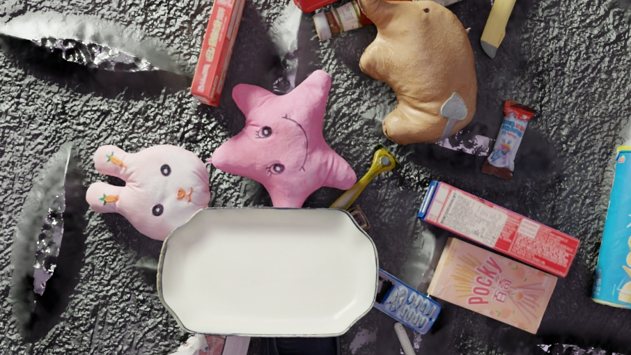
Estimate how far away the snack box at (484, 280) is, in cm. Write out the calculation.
Opposite edges: (437, 264), (547, 307)
Physical size ≈ 15.9 cm
Apparent size = √((547 - 437)² + (307 - 264)²) = 118 px
Focal length ≈ 640 px
Distance = focal length · physical size / apparent size = 640 · 15.9 / 118 = 86.2 cm
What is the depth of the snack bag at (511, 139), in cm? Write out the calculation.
Opposite edges: (521, 104), (496, 175)
Physical size ≈ 10.1 cm
Apparent size = √((521 - 496)² + (175 - 104)²) = 75 px
Distance = focal length · physical size / apparent size = 640 · 10.1 / 75 = 86.2 cm
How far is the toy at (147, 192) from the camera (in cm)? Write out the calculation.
Opposite edges: (86, 192), (210, 192)
Physical size ≈ 15.7 cm
Apparent size = 210 - 86 = 124 px
Distance = focal length · physical size / apparent size = 640 · 15.7 / 124 = 81.0 cm
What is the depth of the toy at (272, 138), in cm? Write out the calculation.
Opposite edges: (208, 162), (347, 163)
Physical size ≈ 17.6 cm
Apparent size = √((347 - 208)² + (163 - 162)²) = 139 px
Distance = focal length · physical size / apparent size = 640 · 17.6 / 139 = 81.0 cm
